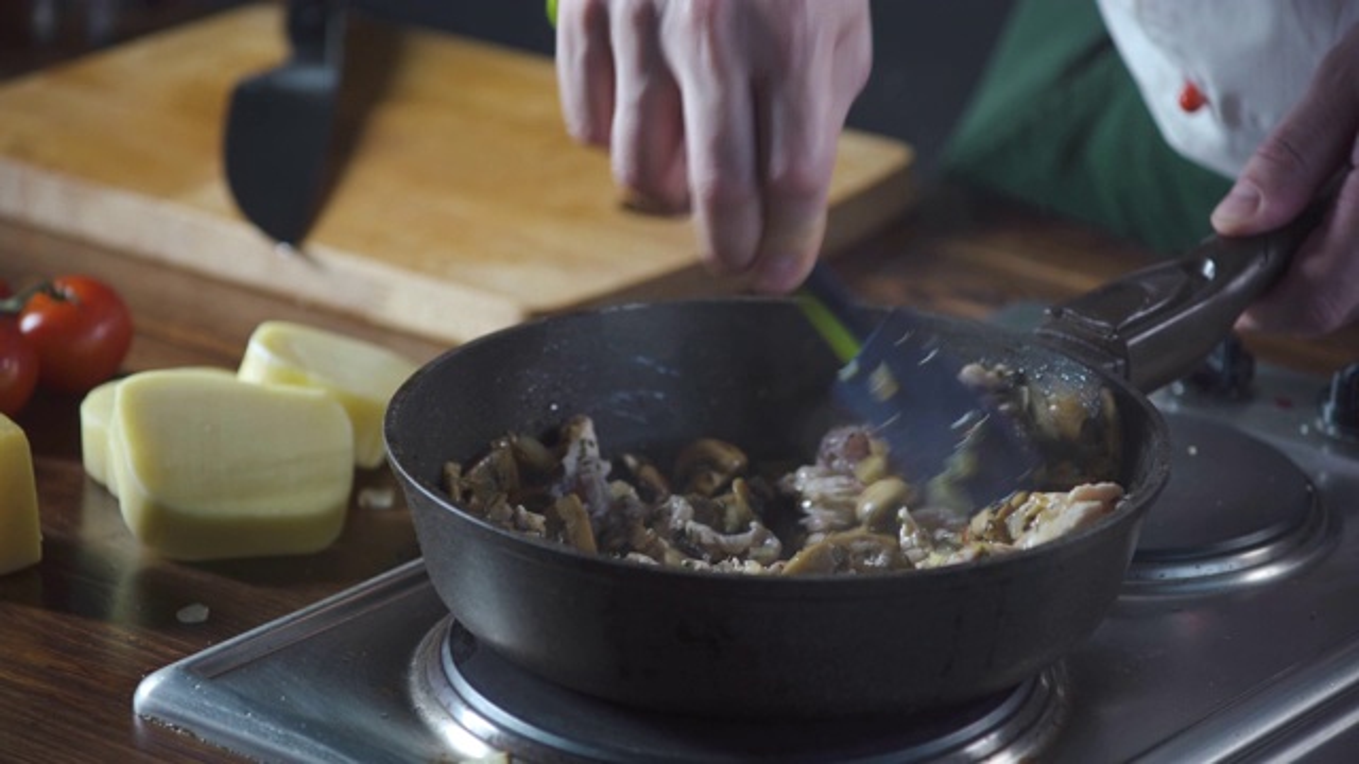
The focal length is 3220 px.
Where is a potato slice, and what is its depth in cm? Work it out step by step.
Pixel: (228, 465)
Opposite edges: (109, 446), (351, 484)
Size in pixels = √((351 - 109)² + (484 - 446)²) = 245 px
Actual size ≈ 8.7 cm
Depth = focal length · actual size / size in pixels = 3220 · 8.7 / 245 = 114.3 cm
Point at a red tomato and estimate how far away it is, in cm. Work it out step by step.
Pixel: (77, 332)
Opposite edges: (73, 276), (81, 391)
Size in pixels = √((81 - 73)² + (391 - 276)²) = 115 px
Actual size ≈ 4.6 cm
Depth = focal length · actual size / size in pixels = 3220 · 4.6 / 115 = 128.8 cm
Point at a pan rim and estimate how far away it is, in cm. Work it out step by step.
Pixel: (803, 582)
Opposite edges: (389, 461), (1166, 480)
Size in pixels = √((1166 - 389)² + (480 - 461)²) = 777 px
Actual size ≈ 23.6 cm
Depth = focal length · actual size / size in pixels = 3220 · 23.6 / 777 = 97.8 cm
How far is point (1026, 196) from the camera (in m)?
1.554
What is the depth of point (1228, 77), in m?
1.317
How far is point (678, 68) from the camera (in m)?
1.030
